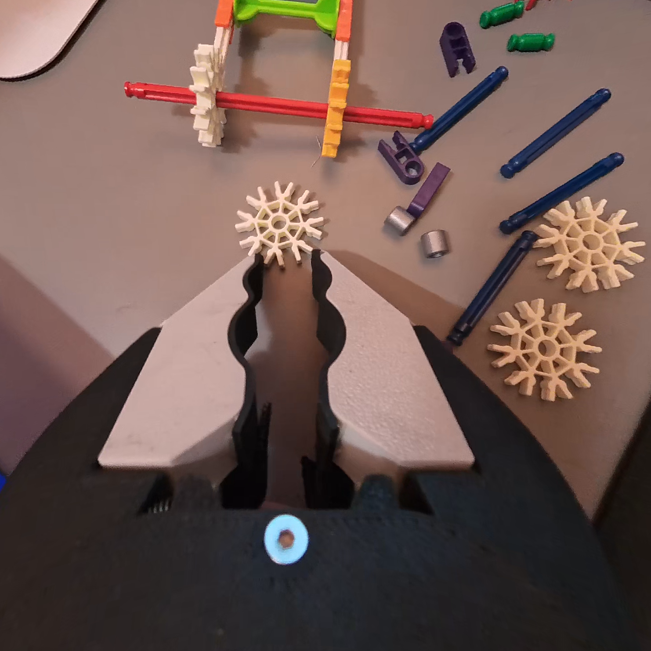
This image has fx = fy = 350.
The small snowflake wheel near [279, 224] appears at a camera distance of 0.15 meters.
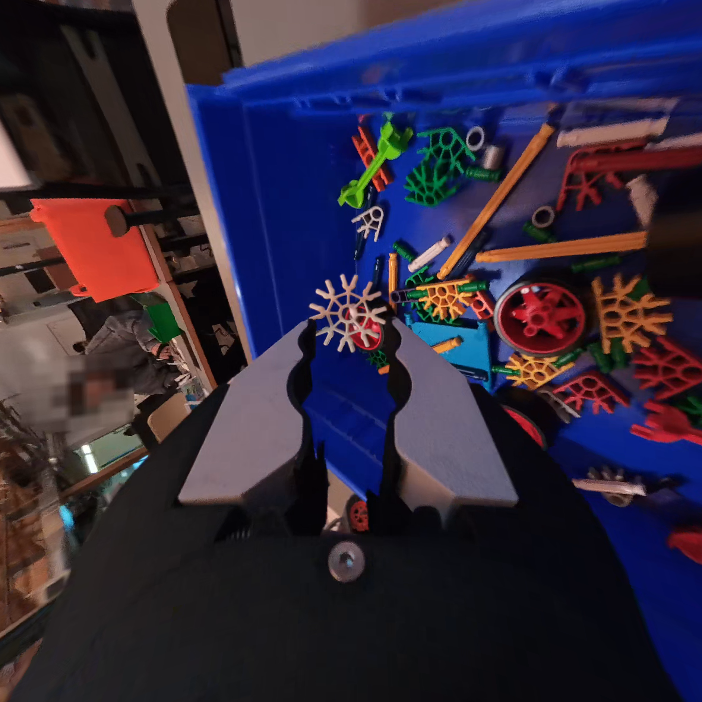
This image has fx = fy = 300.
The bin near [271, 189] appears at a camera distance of 0.18 meters.
